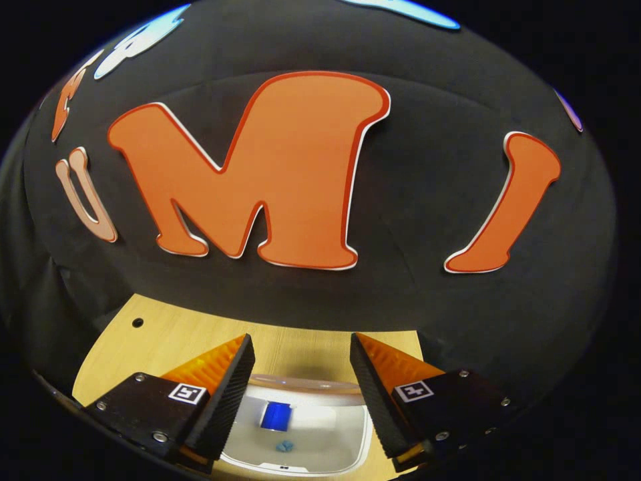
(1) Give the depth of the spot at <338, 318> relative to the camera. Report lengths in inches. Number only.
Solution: 19.2
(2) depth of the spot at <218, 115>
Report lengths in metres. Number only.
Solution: 0.166
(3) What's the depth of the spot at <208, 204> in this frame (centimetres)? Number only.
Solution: 24.7
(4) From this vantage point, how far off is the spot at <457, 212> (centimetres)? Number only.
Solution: 23.3
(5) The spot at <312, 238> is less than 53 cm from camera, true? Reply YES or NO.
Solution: YES
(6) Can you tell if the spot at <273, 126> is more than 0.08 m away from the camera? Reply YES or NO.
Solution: YES
